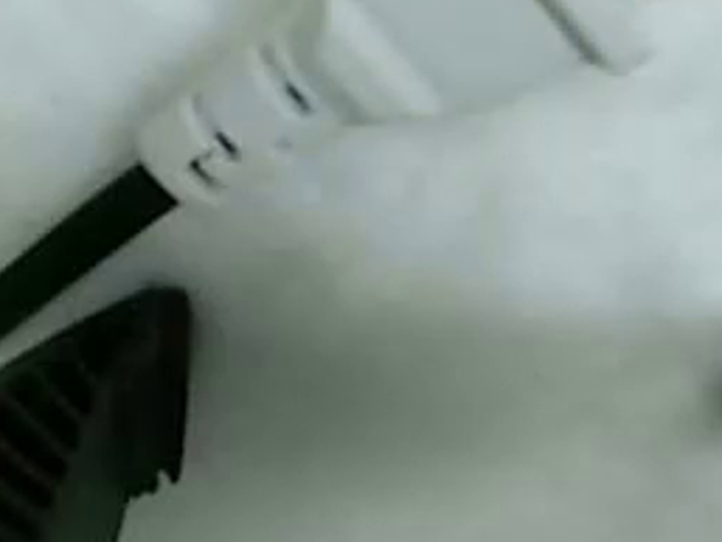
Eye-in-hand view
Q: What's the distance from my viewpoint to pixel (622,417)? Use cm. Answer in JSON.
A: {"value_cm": 12.7}
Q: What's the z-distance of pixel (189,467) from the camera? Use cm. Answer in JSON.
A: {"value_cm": 12.8}
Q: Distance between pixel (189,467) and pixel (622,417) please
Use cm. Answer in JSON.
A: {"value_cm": 4.2}
